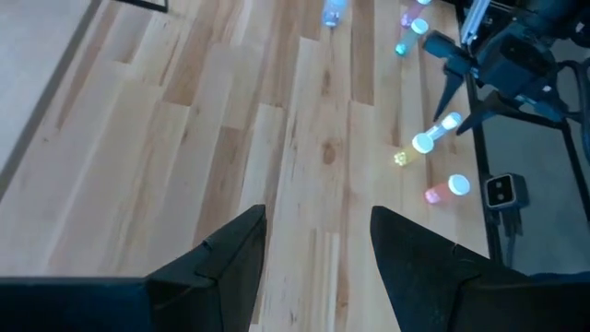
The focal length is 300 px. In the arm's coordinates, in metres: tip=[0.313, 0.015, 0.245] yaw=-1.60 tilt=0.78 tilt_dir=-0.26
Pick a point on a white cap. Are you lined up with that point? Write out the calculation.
White cap: at (459, 185)
Where the gripper would land if it went straight down: (255, 273)
Error right in the image ~ 0.250 m
Error up in the image ~ 0.105 m
Image right, in the arm's axes = (cos(yaw), sin(yaw)) = (cos(-1.60), sin(-1.60)) = (-0.029, -1.000)
Image up, in the arm's axes = (-sin(yaw), cos(yaw)) = (1.000, -0.029)
Move = error right * image right + error up * image up = 0.250 * (-0.029, -1.000) + 0.105 * (1.000, -0.029) = (0.098, -0.253) m
Goal = tip + move = (0.313, 0.015) + (0.098, -0.253) = (0.411, -0.238) m
Distance to move = sqrt(0.098**2 + (-0.253)**2) = 0.271 m
Lined up (within 0.02 m)? 0.271 >= 0.02, so no
